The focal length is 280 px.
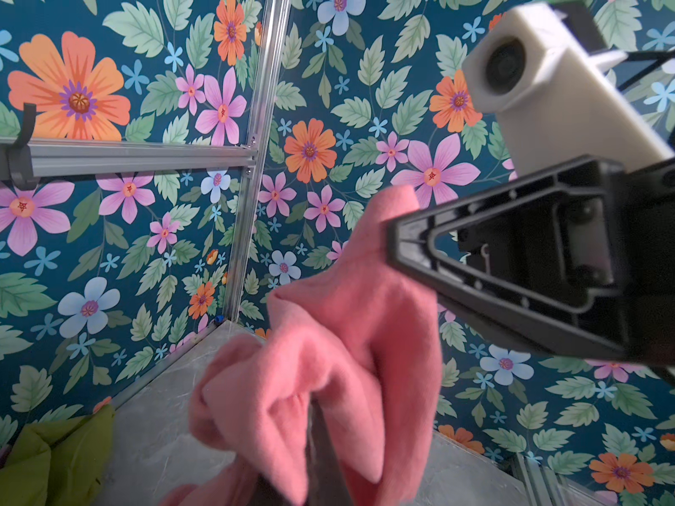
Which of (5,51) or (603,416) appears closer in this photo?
(5,51)

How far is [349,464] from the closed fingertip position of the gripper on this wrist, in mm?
29

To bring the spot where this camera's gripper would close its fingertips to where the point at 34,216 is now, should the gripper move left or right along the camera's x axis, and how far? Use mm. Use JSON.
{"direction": "left", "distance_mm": 329}

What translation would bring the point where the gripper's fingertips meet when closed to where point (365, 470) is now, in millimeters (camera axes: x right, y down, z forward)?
(22, 21, 10)

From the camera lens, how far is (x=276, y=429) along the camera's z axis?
0.07 m

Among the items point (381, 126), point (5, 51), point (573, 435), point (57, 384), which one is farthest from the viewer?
point (573, 435)

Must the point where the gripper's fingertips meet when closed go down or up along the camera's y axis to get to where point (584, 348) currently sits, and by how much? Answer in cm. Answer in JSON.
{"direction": "up", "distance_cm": 2.3}

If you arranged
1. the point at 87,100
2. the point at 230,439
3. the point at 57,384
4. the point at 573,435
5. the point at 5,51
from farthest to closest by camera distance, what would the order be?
the point at 573,435 > the point at 57,384 > the point at 87,100 > the point at 5,51 > the point at 230,439

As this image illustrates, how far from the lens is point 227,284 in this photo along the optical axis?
28.21 inches

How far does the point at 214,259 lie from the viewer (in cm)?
63.0

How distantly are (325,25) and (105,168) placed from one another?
447 mm

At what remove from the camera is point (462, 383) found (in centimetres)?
64.4

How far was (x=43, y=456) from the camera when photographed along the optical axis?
0.31 metres

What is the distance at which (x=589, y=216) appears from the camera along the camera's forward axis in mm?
112

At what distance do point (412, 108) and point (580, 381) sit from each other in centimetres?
55.5

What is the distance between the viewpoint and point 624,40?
1.422ft

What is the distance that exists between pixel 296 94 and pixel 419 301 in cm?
57.8

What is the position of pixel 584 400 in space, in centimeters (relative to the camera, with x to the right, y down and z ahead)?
(44.8, 25.5, 57.7)

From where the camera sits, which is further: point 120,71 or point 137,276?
point 137,276

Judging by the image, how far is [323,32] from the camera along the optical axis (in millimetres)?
528

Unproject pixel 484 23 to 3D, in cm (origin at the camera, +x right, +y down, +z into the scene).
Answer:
(22.0, -32.7, 46.5)

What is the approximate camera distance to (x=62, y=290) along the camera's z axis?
0.33 meters

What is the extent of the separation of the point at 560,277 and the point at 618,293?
0.047 feet

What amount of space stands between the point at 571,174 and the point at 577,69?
1.88 inches

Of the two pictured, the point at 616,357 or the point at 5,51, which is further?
the point at 5,51

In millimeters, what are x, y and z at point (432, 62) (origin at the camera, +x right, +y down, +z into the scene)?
(153, -297, 496)

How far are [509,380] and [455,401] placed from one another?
118 mm
